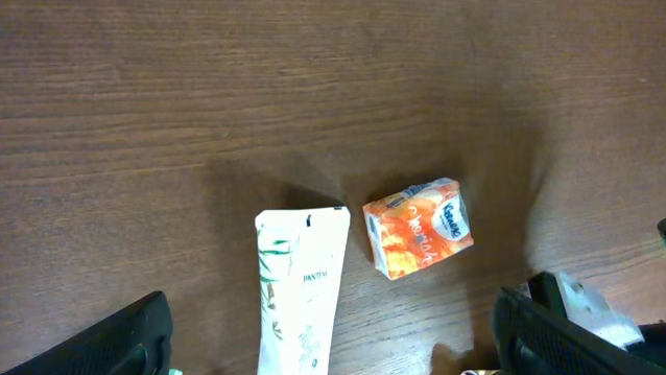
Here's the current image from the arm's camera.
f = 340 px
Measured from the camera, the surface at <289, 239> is 20 centimetres away.
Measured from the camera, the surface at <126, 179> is 20 centimetres away.
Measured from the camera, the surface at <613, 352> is 7 centimetres away.
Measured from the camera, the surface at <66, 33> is 18 centimetres away.
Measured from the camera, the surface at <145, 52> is 19 centimetres away.
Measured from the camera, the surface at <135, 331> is 8 centimetres away.
